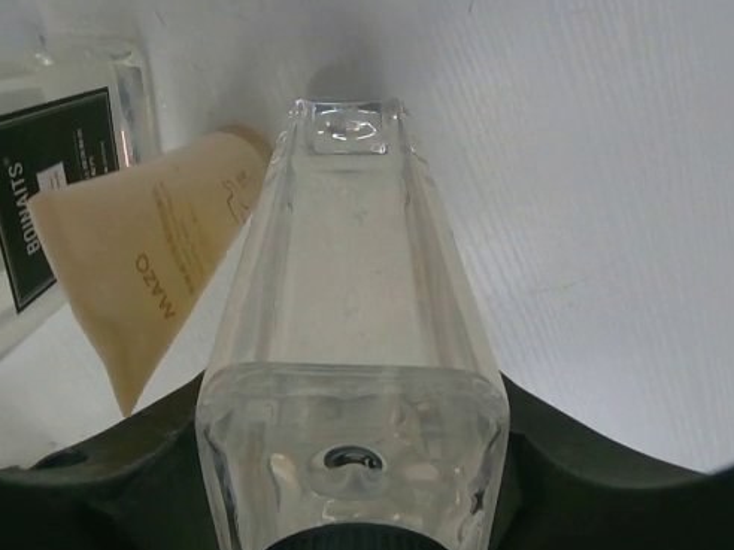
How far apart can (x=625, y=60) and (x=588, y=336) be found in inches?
4.94

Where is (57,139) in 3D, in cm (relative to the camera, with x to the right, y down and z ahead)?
(-9.0, -3.9, 16.7)

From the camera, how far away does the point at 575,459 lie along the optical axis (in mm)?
73

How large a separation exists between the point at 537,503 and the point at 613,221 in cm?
21.3

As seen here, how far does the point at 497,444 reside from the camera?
8.6cm

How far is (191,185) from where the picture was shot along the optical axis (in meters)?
0.17

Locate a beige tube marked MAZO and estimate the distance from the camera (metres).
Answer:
(146, 264), 0.146 metres

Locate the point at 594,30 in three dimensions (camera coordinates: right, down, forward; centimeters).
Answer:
(8.7, -9.4, 22.3)

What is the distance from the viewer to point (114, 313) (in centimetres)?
13.2

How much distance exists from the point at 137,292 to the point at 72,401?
8.07 inches

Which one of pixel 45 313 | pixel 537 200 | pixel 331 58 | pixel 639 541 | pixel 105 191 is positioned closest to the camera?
pixel 639 541

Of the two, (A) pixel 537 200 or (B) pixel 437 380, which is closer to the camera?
(B) pixel 437 380

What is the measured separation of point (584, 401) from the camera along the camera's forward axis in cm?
29.7

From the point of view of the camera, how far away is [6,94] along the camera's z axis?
14.7 cm

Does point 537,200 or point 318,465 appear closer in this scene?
point 318,465

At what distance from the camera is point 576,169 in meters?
0.25

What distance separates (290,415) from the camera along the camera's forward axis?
89 mm

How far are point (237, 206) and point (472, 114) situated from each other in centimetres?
10.4
